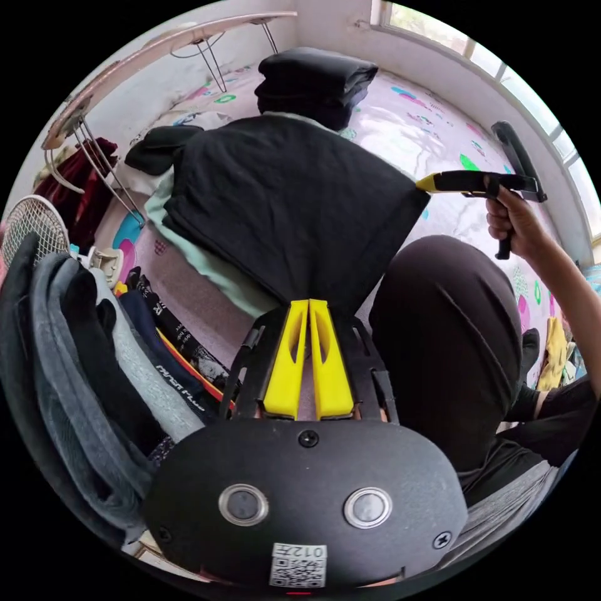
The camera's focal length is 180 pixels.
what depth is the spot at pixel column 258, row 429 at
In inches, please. ~1.9 in.
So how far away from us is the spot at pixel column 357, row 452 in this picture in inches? ~1.6 in.
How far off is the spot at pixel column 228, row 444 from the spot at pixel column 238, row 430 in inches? ~0.2 in.
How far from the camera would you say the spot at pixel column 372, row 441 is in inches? ~1.7 in.
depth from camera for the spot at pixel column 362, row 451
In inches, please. ~1.6 in.
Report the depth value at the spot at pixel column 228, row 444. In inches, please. ~1.7 in.
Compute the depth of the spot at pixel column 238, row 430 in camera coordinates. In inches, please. ~1.9 in.
